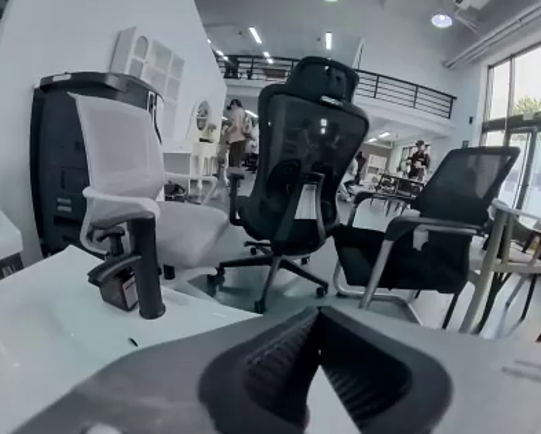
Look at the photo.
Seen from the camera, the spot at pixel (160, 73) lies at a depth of 2.126 metres.
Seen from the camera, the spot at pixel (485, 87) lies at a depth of 2.674 metres.
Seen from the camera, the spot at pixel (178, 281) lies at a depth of 0.937 metres.
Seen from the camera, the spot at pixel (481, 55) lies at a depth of 2.387 metres.
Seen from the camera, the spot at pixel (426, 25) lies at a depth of 3.078 metres.
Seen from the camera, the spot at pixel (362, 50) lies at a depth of 4.042 metres.
